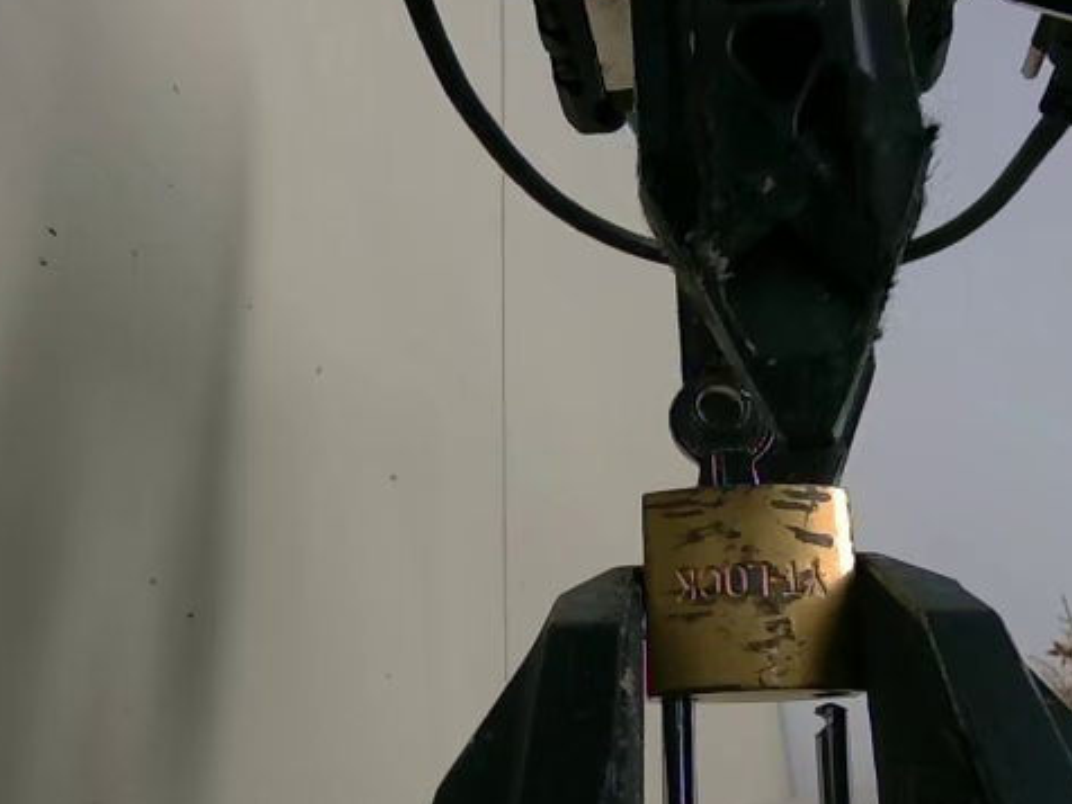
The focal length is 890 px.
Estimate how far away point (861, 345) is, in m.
0.09
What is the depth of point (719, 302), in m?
0.09
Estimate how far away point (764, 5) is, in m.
0.08
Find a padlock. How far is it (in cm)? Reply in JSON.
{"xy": [746, 564], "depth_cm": 9.4}
